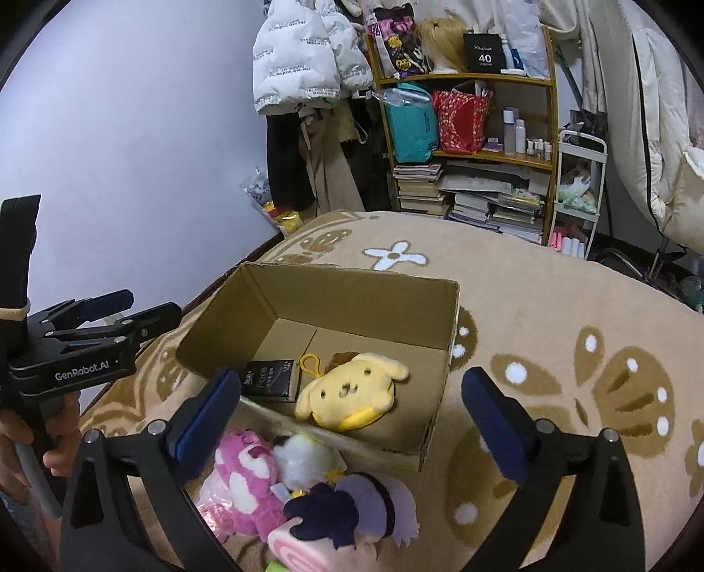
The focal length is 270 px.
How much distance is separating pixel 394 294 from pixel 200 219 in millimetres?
1143

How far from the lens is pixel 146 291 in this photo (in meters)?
0.96

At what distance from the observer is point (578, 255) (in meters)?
0.81

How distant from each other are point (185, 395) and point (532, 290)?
20.77 inches

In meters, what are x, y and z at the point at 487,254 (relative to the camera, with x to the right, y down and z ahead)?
(0.233, -0.063, 0.418)

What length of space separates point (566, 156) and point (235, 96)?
1459mm

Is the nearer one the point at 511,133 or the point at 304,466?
the point at 304,466

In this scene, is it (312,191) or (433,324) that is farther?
(312,191)

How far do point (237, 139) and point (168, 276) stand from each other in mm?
713

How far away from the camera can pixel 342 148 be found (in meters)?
1.07

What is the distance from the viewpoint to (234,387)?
0.10 meters

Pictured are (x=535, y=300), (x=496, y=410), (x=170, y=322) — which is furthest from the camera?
(x=535, y=300)

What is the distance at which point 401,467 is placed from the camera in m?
0.20

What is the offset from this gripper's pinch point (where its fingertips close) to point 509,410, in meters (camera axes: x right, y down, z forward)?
(0.052, 0.003, -0.056)

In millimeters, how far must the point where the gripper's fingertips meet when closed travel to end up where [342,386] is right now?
125

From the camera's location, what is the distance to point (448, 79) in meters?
0.75

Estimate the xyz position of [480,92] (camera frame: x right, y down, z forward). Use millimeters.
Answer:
(472, -724, 704)

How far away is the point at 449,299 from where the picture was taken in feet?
0.76

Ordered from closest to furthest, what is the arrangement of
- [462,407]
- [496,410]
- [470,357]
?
[496,410], [462,407], [470,357]

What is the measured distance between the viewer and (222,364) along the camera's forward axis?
292 mm

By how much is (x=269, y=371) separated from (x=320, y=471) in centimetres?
13.1

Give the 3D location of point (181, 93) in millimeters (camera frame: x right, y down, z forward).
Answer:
(-730, -858, 762)

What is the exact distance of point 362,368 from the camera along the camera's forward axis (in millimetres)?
251

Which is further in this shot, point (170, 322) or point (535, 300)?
point (535, 300)

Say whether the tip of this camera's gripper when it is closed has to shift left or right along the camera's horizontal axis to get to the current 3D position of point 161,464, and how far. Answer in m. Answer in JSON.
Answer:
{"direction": "left", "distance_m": 0.051}

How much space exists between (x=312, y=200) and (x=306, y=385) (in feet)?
3.38

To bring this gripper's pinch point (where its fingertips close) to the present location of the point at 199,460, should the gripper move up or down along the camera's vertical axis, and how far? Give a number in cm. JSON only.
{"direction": "down", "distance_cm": 1.7}
